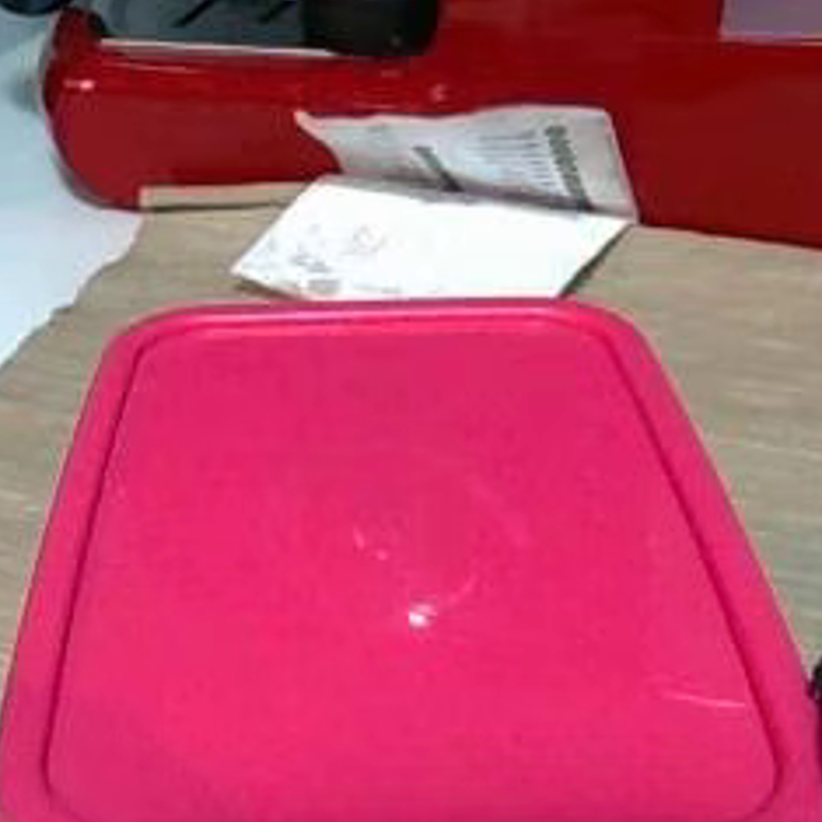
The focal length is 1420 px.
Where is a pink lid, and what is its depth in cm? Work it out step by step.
Pixel: (407, 662)
Opposite edges: (22, 631), (785, 631)
Size in pixels = 785 - 22 = 763 px
Actual size ≈ 6.0 cm
Depth = focal length * actual size / size in pixels = 1420 * 6.0 / 763 = 11.2 cm
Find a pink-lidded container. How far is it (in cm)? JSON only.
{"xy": [407, 802], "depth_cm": 9.6}
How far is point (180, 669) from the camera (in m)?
0.110
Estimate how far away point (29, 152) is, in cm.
43.5
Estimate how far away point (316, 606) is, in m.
0.115
